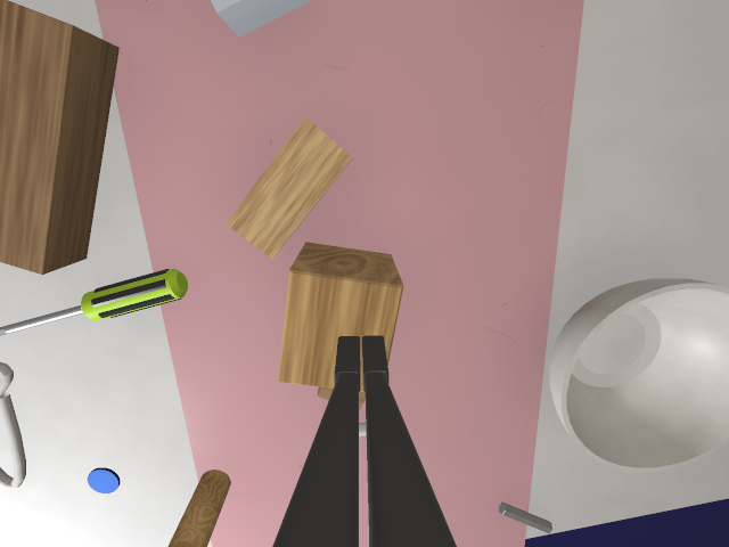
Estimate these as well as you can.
Quick one: pixel [718, 268] nearer the lens than the block @ [335, 309]? Reply YES or NO.
NO
Let me know whether the bowl @ [646, 374] is farther from the camera than 14 centimeters. Reply YES or NO.
YES
So how far away from us is pixel [525, 432] in this picture (cm)?
26.8
Estimate the true distance between the coin @ [104, 480] and the bowl @ [646, 374]. Give it in cm.
38.3
Is pixel [537, 298] more distant from the camera than 50 centimeters? Reply YES or NO.
NO
Tell me how far it is between the cylinder @ [202, 511] and the block @ [335, 309]. Give it in cm.
17.6
